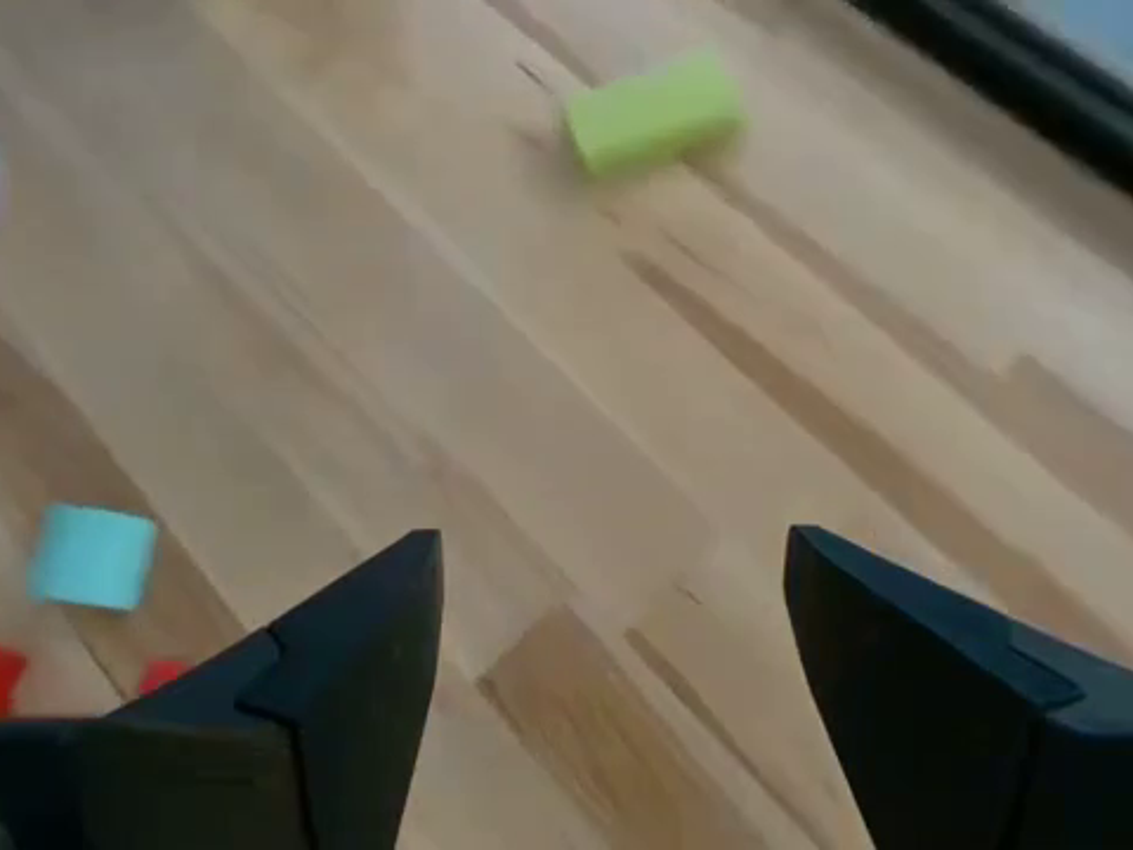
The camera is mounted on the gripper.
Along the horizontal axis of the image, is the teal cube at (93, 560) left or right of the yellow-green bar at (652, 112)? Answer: Left
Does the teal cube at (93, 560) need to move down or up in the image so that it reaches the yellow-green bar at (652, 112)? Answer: Up
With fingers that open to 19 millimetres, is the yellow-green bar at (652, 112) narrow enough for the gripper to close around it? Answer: Nope
